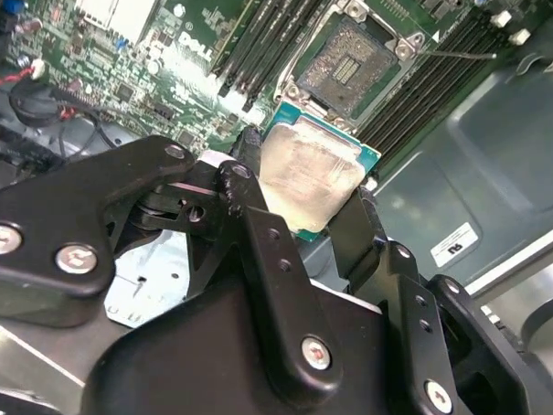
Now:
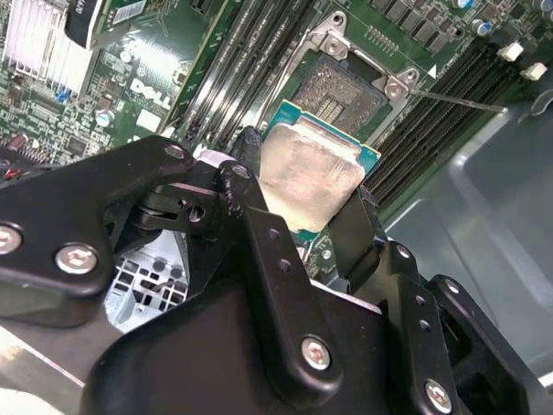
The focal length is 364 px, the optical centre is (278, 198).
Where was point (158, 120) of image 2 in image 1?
[200, 70]
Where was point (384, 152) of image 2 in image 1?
[391, 107]
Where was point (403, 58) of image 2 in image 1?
[412, 23]
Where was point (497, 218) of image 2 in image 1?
[485, 157]
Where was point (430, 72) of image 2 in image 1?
[433, 37]
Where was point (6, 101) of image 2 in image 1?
[68, 47]
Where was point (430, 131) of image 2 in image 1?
[431, 89]
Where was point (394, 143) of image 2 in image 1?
[400, 99]
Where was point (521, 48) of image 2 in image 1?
[510, 16]
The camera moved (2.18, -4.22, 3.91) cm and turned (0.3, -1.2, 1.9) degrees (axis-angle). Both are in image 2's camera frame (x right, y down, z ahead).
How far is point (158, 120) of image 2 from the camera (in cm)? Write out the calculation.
In image 1: (200, 70)
Lens distortion: small
Corrected for the turn = (200, 70) rotated by (-0.3, 1.2, -1.9) degrees = (204, 75)
Disparity in x = 204 - 158 = 46 px
Pixels from centre = 204 - 278 = -74 px
Depth = (focal length * move right - pixels from centre * move ahead) / disparity = (364 * 2.18 - (-74) * 3.91) / 46 = (793.52 - (-289.34)) / 46 = 1082.86 / 46 = 23.5 cm
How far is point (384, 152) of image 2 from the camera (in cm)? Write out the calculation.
In image 1: (391, 107)
Lens distortion: small
Corrected for the turn = (391, 107) rotated by (-0.3, 1.2, -1.9) degrees = (396, 105)
Disparity in y = 105 - 152 = -47 px
Pixels from centre = 105 - 198 = -93 px
Depth = (focal length * move down - pixels from centre * move ahead) / disparity = (364 * (-4.22) - (-93) * 3.91) / (-47) = (-1536.08 - (-363.63)) / (-47) = -1172.45 / (-47) = 24.9 cm
